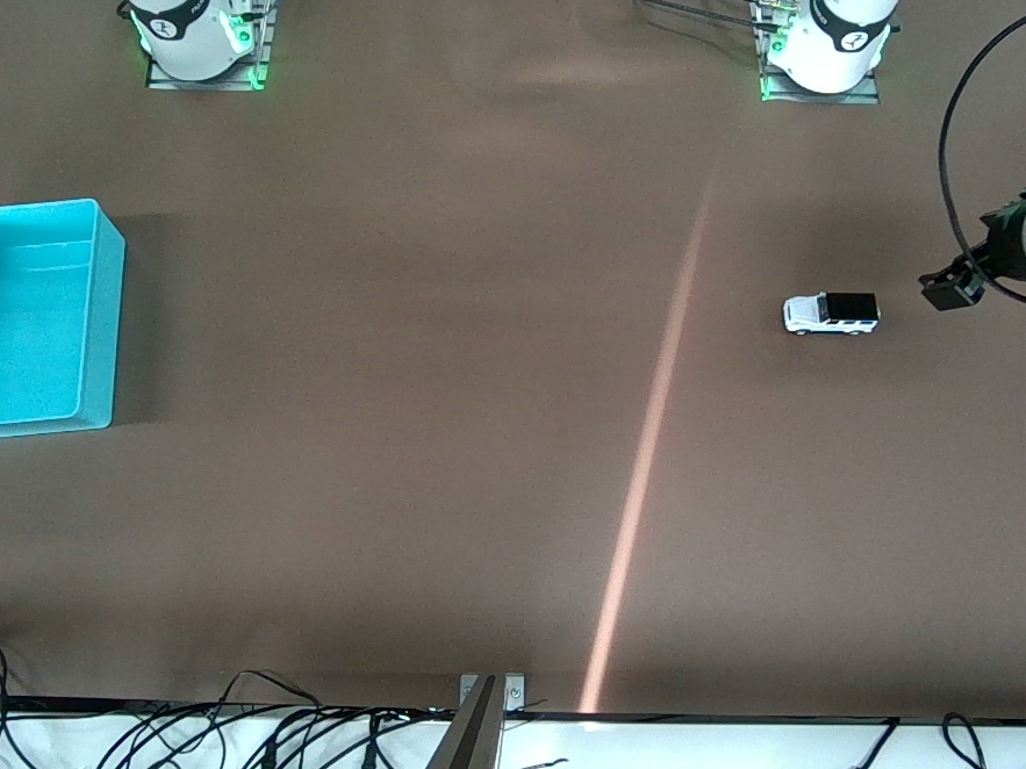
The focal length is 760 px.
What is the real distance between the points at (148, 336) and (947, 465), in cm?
115.3
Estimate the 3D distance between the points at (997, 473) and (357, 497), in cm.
88.2
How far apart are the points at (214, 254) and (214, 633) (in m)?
0.544
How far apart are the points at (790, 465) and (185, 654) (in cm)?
84.1
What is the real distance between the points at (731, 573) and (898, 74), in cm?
86.8
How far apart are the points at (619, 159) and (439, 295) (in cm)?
36.4
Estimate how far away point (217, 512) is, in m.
1.028
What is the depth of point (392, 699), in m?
0.954
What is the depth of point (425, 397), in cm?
108.2
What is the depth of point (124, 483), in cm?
104.2
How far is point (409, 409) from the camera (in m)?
1.076
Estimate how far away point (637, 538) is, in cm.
102.2
